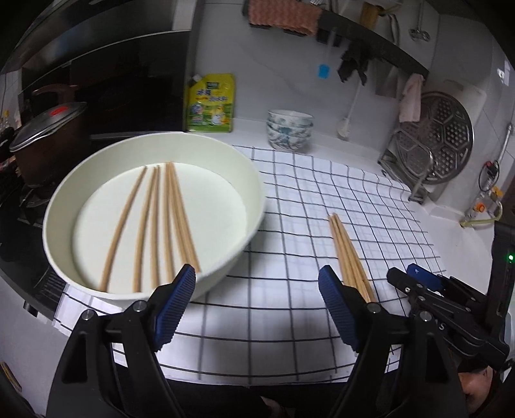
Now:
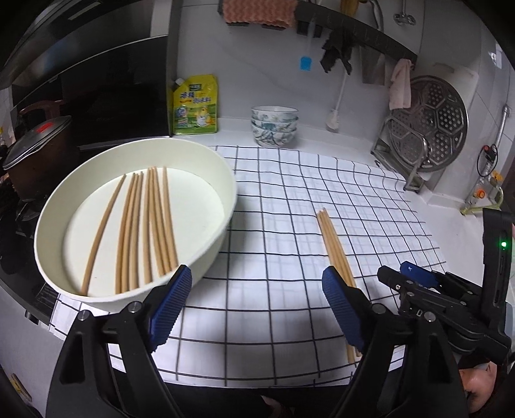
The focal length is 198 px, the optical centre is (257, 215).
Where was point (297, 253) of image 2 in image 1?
[313, 255]
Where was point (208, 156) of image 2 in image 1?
[231, 155]
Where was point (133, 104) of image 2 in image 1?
[149, 97]
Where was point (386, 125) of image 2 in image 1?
[394, 137]
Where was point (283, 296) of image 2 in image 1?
[303, 296]
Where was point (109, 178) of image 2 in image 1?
[123, 169]
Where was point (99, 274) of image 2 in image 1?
[114, 268]
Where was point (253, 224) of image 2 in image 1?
[271, 225]
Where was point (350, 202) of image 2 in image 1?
[360, 209]
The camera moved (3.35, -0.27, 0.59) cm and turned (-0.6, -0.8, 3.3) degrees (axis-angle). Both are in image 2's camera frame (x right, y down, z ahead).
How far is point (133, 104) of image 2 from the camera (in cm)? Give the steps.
Same point in image 1: (149, 97)
Lens distortion: too large to triangulate
Estimated depth ≈ 39.3 cm
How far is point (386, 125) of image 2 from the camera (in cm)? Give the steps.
Same point in image 1: (394, 137)
Lens distortion: too large to triangulate
Estimated depth ≈ 51.3 cm
